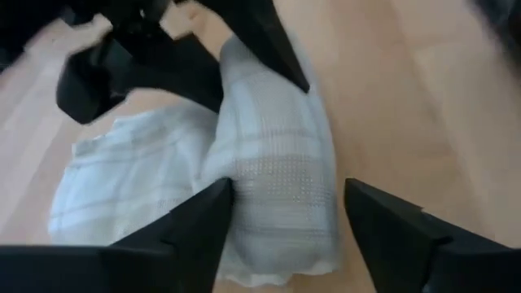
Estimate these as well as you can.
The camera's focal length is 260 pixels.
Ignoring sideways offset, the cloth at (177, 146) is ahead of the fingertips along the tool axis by 0.106 meters.
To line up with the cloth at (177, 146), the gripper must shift left.
